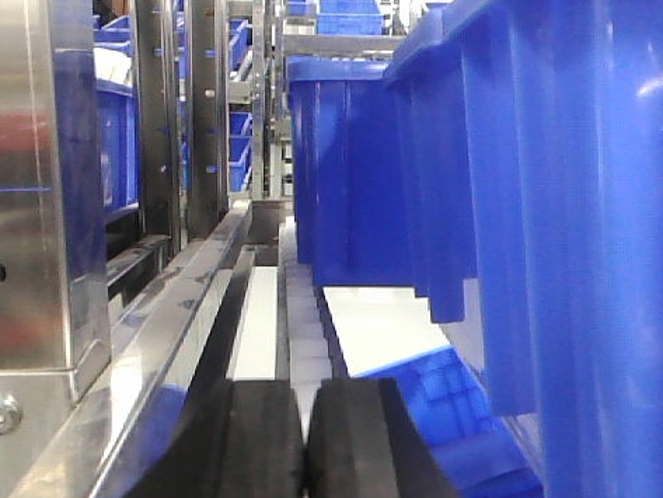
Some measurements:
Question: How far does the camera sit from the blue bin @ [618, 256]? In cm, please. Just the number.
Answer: 17.4

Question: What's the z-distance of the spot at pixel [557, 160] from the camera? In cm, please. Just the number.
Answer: 18.8

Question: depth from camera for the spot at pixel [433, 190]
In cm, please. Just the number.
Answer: 40.8

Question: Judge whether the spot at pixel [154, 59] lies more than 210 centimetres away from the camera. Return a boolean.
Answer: false

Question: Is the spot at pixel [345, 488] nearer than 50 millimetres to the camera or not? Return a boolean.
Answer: false

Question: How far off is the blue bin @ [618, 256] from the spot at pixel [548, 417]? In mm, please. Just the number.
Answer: 67

